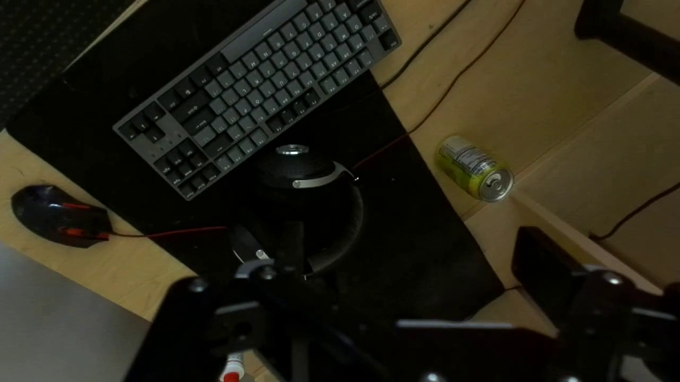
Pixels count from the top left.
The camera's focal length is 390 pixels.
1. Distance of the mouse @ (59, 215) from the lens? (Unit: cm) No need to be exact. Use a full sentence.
From the lens, the mouse @ (59, 215) is about 50 centimetres away.
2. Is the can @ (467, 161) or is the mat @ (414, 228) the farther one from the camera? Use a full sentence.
Of the can @ (467, 161) and the mat @ (414, 228), the one with the larger depth is the mat.
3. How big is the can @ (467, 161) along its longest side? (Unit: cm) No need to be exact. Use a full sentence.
The object referred to as the can @ (467, 161) is roughly 13 centimetres long.
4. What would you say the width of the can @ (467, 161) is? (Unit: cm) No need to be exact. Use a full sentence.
The can @ (467, 161) measures 6 centimetres across.
